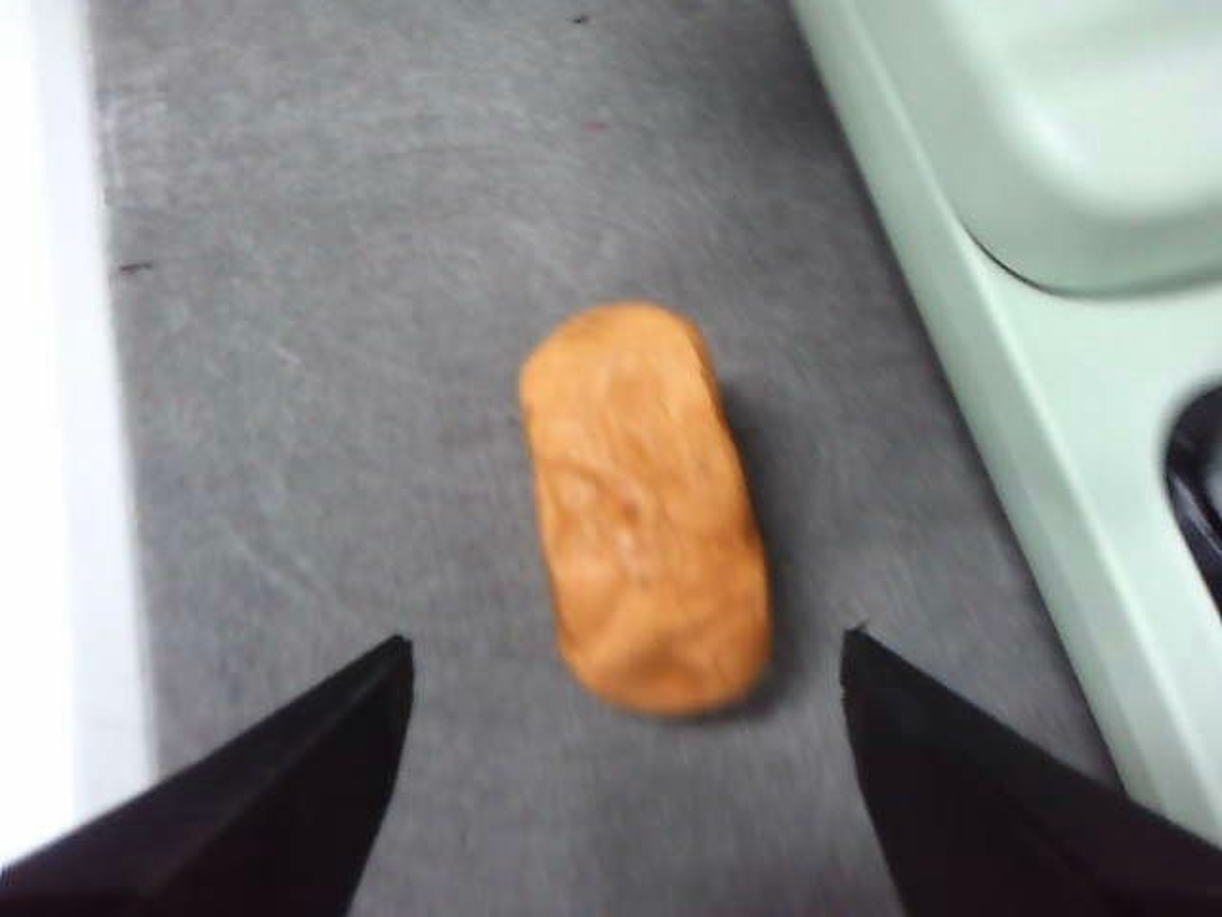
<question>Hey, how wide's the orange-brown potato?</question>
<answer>About 1.8in.</answer>
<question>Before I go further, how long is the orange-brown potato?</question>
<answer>About 3.7in.</answer>
